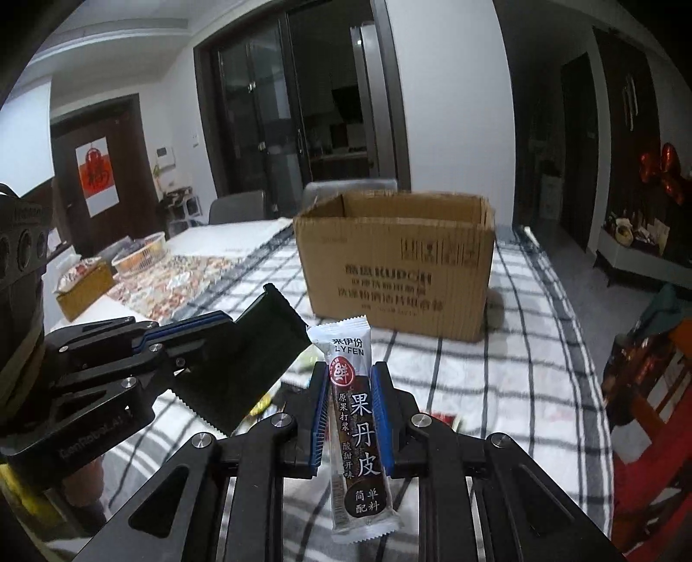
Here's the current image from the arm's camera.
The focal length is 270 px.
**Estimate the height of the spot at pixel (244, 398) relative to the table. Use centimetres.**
12.3 centimetres

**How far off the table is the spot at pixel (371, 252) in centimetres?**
11.5 centimetres

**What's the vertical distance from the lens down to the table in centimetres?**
23.7 centimetres

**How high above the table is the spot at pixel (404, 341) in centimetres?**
0.0 centimetres

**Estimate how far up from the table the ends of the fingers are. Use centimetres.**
13.6 centimetres

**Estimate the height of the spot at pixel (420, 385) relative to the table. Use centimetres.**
0.0 centimetres

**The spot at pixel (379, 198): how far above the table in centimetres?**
14.1 centimetres

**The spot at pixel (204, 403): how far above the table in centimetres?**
13.7 centimetres

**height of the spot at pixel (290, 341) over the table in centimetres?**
13.5 centimetres

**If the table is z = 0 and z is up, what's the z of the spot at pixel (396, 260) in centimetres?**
10.7 centimetres

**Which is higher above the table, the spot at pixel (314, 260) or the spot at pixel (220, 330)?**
the spot at pixel (220, 330)

